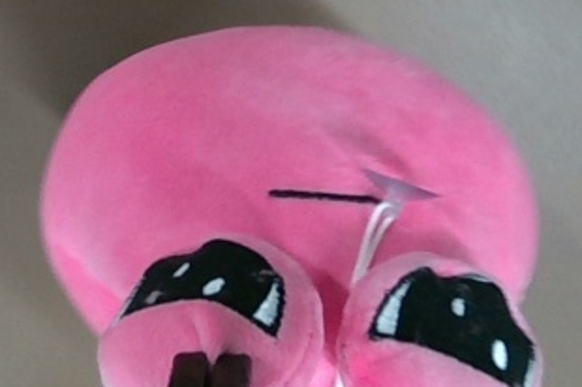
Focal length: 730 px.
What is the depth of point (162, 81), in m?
0.23
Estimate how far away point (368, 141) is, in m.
0.21
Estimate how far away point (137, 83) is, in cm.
23.1
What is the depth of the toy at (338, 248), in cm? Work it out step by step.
Physical span ≈ 15.1 cm
Opposite edges: (42, 193), (528, 284)
Span in pixels = √((528 - 42)² + (284 - 193)²) = 494 px
Depth = focal length × physical span / span in pixels = 730 × 15.1 / 494 = 22.3 cm
